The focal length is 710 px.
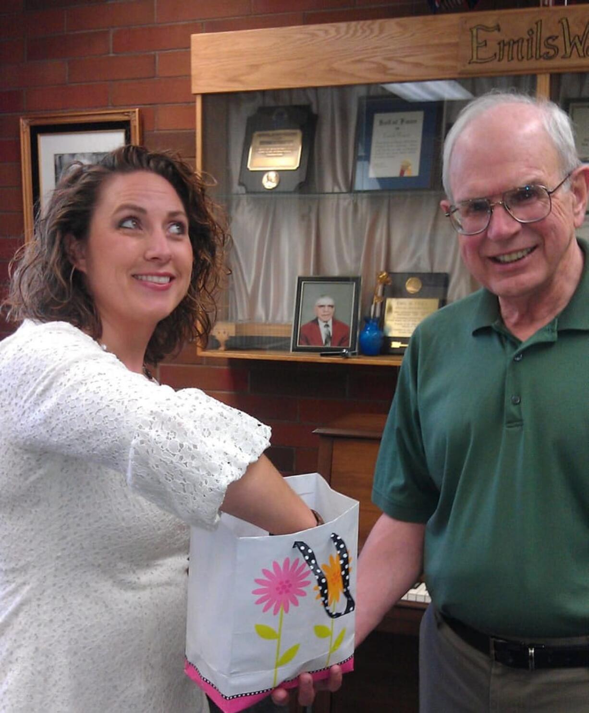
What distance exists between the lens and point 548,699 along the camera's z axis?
1.12 metres

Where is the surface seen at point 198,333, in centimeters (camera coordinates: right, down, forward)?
(-22, -5, 161)

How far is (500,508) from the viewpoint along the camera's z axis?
44.8 inches

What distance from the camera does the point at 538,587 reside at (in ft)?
3.61

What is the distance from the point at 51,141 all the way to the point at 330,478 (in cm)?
177

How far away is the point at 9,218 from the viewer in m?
2.86

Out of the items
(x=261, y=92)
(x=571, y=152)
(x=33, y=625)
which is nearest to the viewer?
(x=33, y=625)

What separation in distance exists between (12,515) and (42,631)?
170 millimetres

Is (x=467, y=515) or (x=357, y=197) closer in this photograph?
(x=467, y=515)

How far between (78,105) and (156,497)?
7.76ft

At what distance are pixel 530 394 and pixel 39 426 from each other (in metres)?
0.75

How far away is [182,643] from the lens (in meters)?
1.11

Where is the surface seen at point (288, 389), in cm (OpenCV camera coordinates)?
(-2, 12, 255)

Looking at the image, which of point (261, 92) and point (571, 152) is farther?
point (261, 92)

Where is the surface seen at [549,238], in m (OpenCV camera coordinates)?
(0.42, -0.19, 1.16)

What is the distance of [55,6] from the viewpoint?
2.74m

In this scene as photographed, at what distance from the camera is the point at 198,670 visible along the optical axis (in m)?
0.92

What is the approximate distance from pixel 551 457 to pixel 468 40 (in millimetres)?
1331

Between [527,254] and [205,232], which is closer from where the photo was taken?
[527,254]

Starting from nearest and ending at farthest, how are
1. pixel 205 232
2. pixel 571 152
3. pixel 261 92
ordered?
pixel 571 152 < pixel 205 232 < pixel 261 92

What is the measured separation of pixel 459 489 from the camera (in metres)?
1.20

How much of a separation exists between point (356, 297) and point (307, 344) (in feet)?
0.74

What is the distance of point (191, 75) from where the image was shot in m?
2.38
